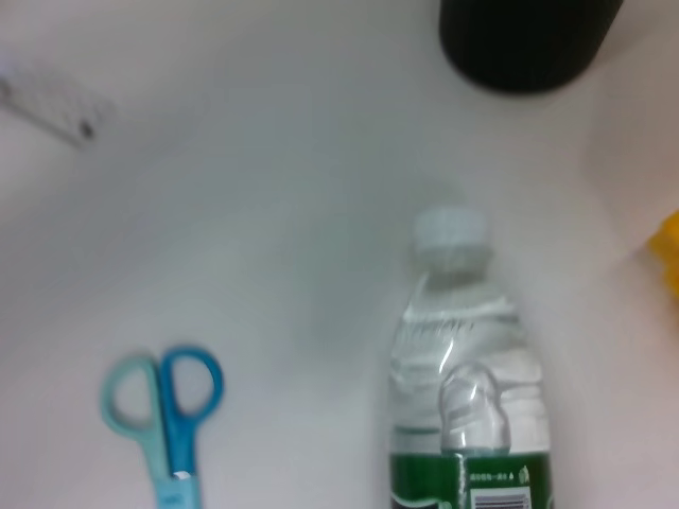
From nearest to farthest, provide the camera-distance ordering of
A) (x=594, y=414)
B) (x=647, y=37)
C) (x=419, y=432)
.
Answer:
1. (x=419, y=432)
2. (x=594, y=414)
3. (x=647, y=37)

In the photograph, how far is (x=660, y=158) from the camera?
0.992ft

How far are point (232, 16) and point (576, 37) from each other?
17.5 centimetres

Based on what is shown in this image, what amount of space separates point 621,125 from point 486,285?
11.1 cm

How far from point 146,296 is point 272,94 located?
4.64 inches

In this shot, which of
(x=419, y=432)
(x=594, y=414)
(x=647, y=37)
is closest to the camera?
(x=419, y=432)

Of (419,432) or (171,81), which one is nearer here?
(419,432)

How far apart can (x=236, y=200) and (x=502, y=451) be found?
168mm

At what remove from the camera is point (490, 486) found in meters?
0.224

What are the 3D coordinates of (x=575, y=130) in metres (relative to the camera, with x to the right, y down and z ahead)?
(0.109, -0.060, 0.309)

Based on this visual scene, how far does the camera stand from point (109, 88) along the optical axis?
1.108 feet

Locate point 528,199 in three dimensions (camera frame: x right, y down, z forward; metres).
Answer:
(0.085, -0.026, 0.302)

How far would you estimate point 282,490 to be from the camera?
278 millimetres

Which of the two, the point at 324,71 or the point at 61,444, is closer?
the point at 61,444

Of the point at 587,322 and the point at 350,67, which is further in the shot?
the point at 350,67

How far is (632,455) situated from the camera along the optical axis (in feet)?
0.891

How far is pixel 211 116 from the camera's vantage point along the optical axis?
0.328 m

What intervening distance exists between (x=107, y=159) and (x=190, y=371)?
0.117 m

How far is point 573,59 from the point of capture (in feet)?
0.966

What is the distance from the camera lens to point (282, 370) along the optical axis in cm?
29.0

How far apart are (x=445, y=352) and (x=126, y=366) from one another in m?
0.146

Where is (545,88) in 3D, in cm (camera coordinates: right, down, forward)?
(9.6, -8.1, 31.1)

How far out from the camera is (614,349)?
282 mm
